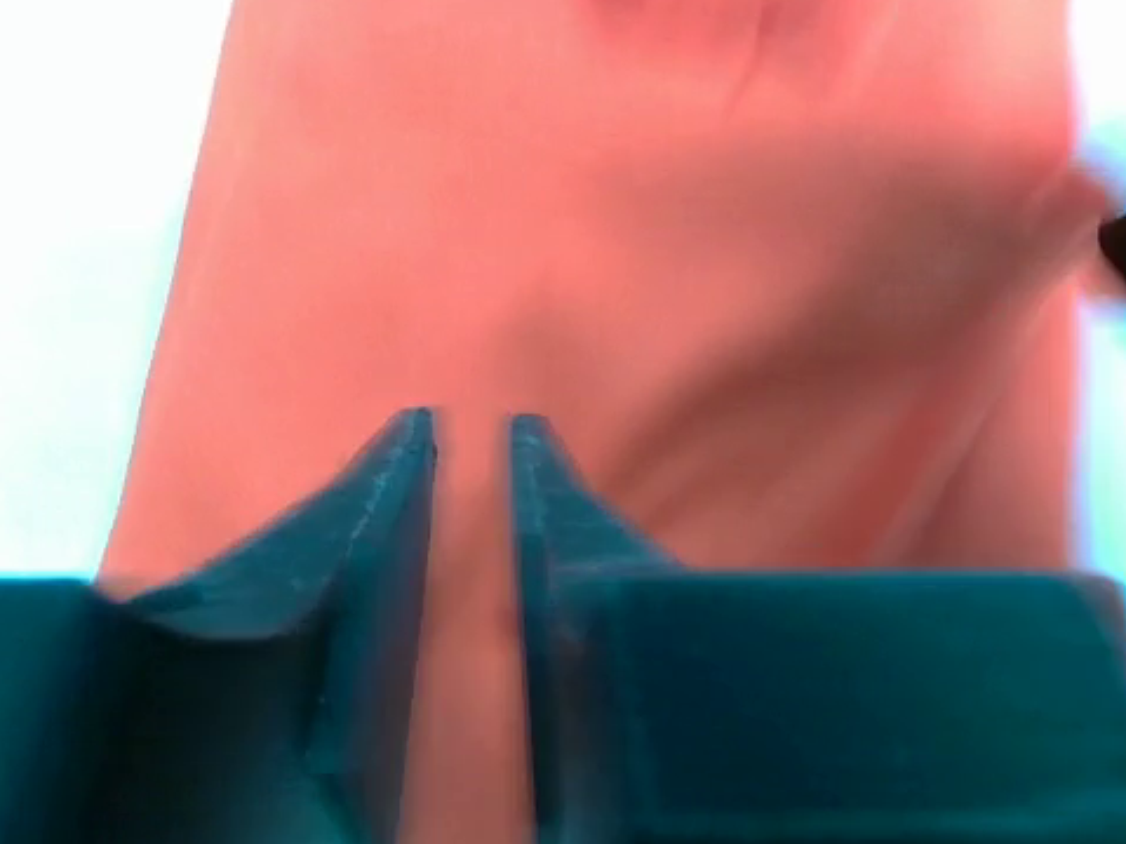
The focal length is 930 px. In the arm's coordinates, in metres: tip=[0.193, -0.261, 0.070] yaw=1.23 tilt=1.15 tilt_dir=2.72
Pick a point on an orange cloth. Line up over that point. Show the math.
Orange cloth: pixel (640, 121)
Spot straight below the gripper: (438, 465)
Offset right in the picture ≈ 0.046 m
Offset up in the picture ≈ 0.083 m
Picture right, in the arm's axes = (cos(yaw), sin(yaw)) = (cos(1.23), sin(1.23)) = (0.334, 0.942)
Picture up, in the arm's axes = (-sin(yaw), cos(yaw)) = (-0.942, 0.334)
Move = offset right × picture right + offset up × picture up = 0.046 × (0.334, 0.942) + 0.083 × (-0.942, 0.334) = (-0.063, 0.071) m
New position = tip + move = (0.193, -0.261) + (-0.063, 0.071) = (0.130, -0.190) m
Distance to move = √((-0.063)² + 0.071²) = 0.095 m
Already lined up (within 0.02 m)? 0.095 ≥ 0.02, so no
